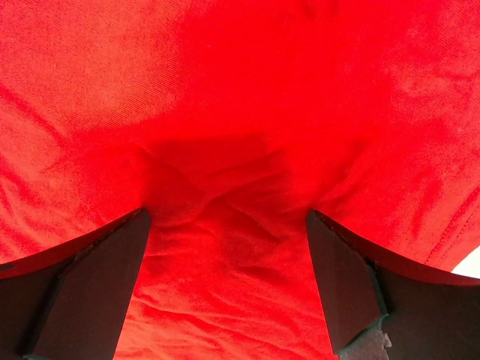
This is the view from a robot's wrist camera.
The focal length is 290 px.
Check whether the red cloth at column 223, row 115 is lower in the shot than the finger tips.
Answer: No.
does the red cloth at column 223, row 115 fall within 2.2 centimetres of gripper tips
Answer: No.
